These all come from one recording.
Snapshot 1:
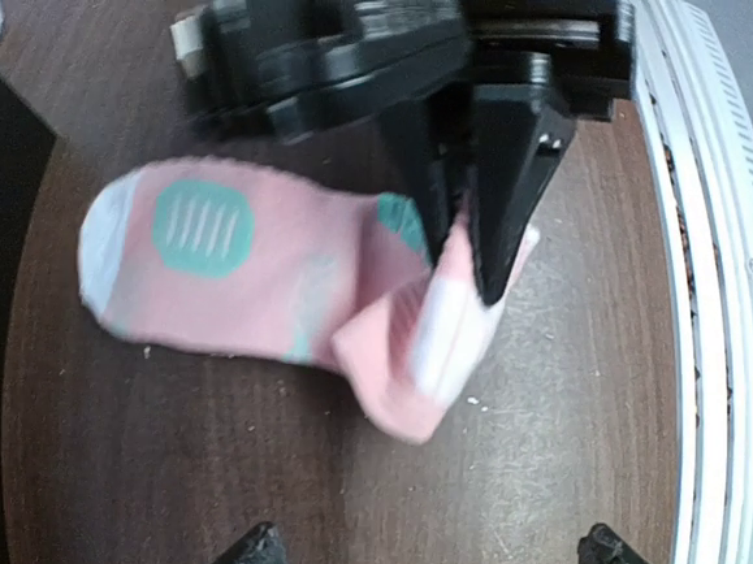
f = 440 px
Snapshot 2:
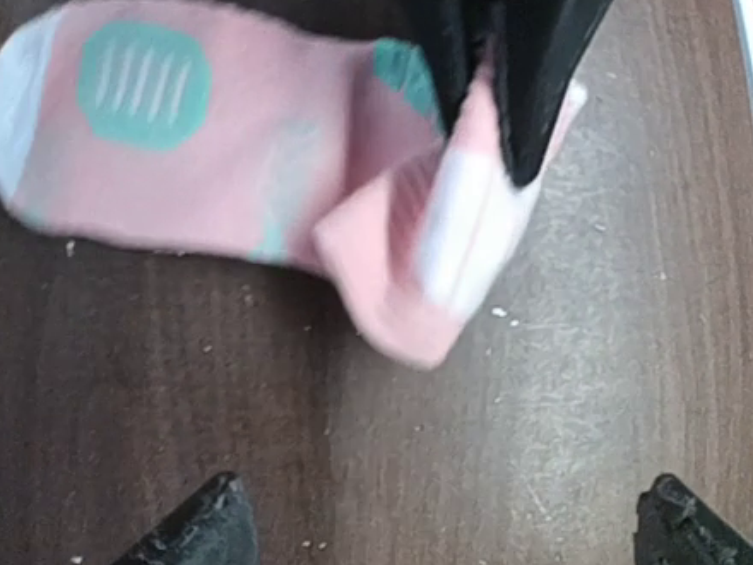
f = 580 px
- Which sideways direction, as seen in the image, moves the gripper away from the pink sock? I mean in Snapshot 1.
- Right
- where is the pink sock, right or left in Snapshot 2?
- Left
